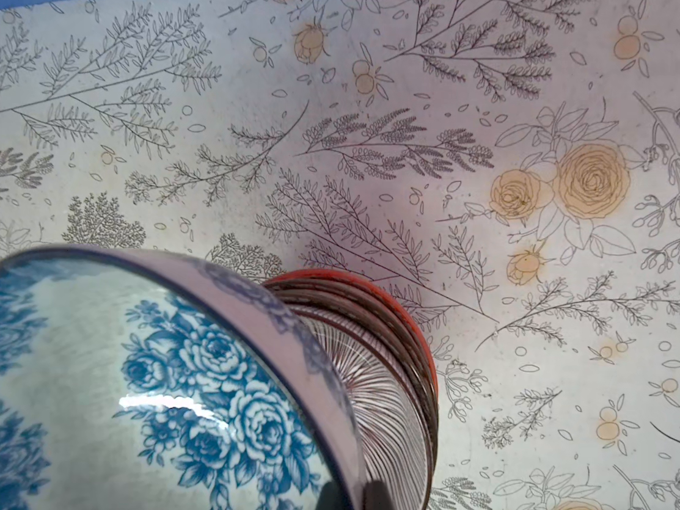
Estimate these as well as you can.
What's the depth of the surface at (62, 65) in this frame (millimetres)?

272 mm

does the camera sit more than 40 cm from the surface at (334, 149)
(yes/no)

no

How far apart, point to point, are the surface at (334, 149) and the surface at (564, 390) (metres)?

0.194 m

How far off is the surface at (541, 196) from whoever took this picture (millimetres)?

231 mm

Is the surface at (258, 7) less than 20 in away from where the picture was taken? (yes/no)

yes

